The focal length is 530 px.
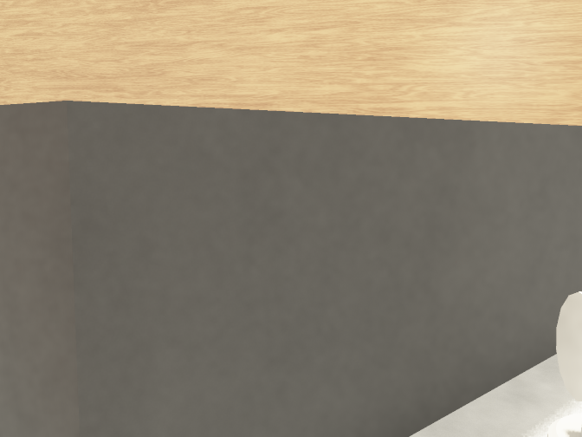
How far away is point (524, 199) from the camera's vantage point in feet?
1.447

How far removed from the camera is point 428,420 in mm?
393

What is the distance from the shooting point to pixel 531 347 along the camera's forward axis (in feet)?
1.618

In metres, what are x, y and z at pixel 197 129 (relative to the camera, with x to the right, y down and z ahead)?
(-0.041, -0.039, 0.229)

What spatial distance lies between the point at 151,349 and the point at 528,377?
0.378 meters

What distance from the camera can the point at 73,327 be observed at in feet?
0.681

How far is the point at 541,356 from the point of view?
512mm

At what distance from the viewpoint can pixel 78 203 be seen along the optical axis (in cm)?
19.9

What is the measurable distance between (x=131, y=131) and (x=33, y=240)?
3.03 inches

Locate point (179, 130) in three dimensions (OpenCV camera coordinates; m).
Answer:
(-0.047, -0.037, 0.223)

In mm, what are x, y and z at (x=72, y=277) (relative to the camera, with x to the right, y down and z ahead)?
(-85, 23, 203)

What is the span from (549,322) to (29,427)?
44.8 cm

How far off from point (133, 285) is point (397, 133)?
0.182 metres

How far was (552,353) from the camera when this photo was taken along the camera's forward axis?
52.9 centimetres

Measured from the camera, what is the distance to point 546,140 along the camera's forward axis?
45.1 cm

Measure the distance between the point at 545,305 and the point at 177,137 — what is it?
16.13 inches

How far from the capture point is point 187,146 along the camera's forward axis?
22.7 centimetres
